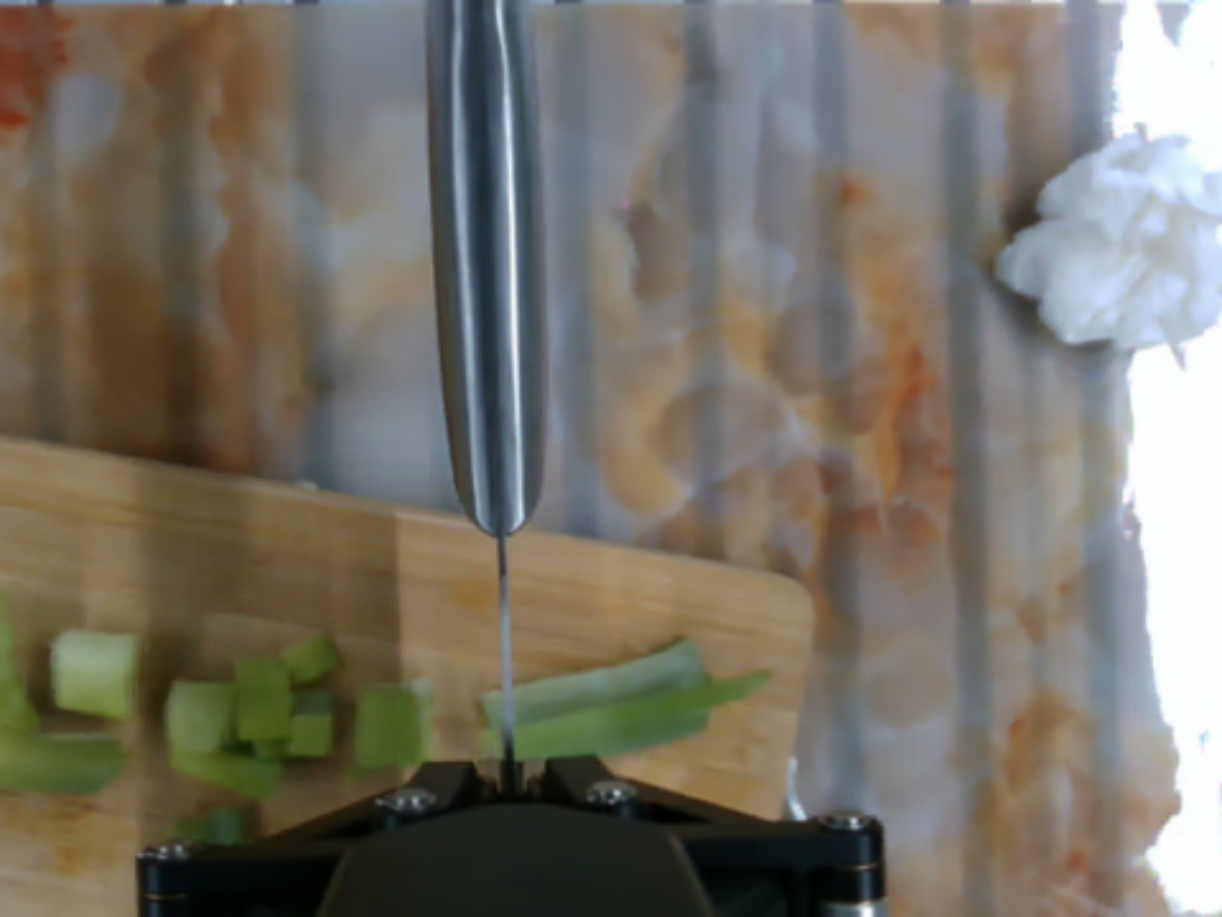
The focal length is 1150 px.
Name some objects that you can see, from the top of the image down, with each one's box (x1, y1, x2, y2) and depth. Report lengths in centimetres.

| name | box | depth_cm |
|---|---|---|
| chopped green leek piece | [51, 629, 140, 721] | 31.8 |
| chopped green leek piece | [280, 634, 341, 685] | 33.2 |
| chopped green leek piece | [481, 639, 708, 731] | 33.7 |
| chopped green leek piece | [234, 657, 293, 741] | 32.1 |
| chopped green leek piece | [481, 672, 771, 759] | 33.3 |
| chopped green leek piece | [165, 680, 237, 754] | 32.2 |
| chopped green leek piece | [354, 685, 430, 772] | 33.4 |
| chopped green leek piece | [285, 690, 334, 757] | 32.6 |
| chopped green leek piece | [171, 751, 283, 800] | 33.0 |
| chopped green leek piece | [173, 807, 247, 846] | 33.1 |

